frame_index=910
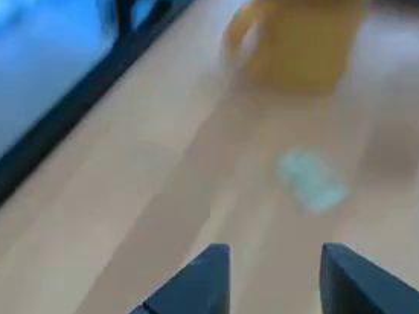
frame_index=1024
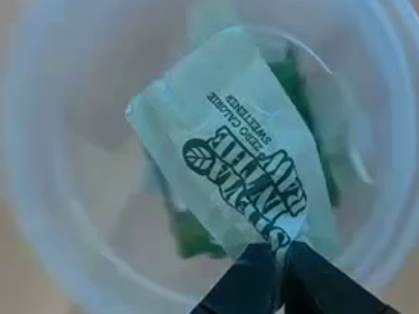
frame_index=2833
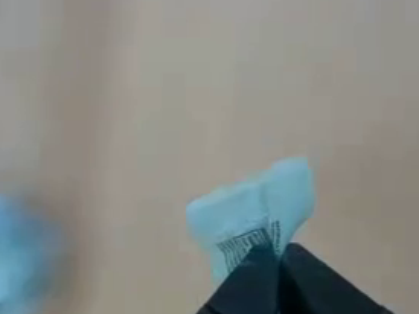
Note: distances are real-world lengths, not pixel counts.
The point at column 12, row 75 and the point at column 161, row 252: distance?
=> 12.7cm
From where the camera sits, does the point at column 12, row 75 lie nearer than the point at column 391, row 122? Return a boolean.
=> false
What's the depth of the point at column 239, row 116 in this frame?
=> 22.9cm
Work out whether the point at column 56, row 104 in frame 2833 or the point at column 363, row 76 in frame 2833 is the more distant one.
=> the point at column 56, row 104 in frame 2833
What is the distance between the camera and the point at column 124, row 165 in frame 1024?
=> 17.2cm
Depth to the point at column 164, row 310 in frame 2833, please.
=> 24.6cm
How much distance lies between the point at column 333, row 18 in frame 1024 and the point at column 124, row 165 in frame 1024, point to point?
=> 8.3cm
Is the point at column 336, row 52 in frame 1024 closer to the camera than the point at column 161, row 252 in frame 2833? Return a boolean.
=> true
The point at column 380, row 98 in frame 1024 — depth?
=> 14.6cm
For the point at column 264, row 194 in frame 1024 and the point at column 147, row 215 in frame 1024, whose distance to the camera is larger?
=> the point at column 147, row 215 in frame 1024
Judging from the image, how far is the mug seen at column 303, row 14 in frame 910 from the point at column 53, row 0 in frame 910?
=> 211.8cm
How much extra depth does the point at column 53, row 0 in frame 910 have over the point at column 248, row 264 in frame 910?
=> 195.4cm
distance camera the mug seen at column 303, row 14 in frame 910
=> 42.5cm
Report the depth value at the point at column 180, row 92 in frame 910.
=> 48.2cm
